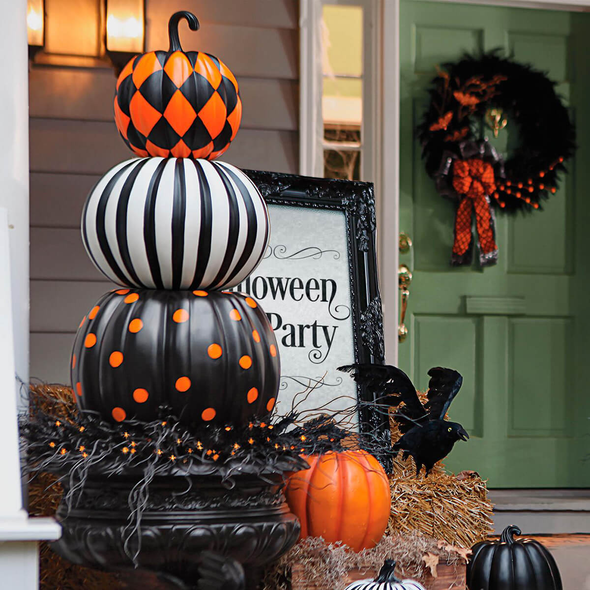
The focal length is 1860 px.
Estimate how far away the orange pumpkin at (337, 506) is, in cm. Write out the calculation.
Edge pixels: (285, 498), (391, 498)
Actual size ≈ 24.6 cm
Size in the image = 391 − 285 = 106 px
Depth = focal length × actual size / size in the image = 1860 × 24.6 / 106 = 431.7 cm
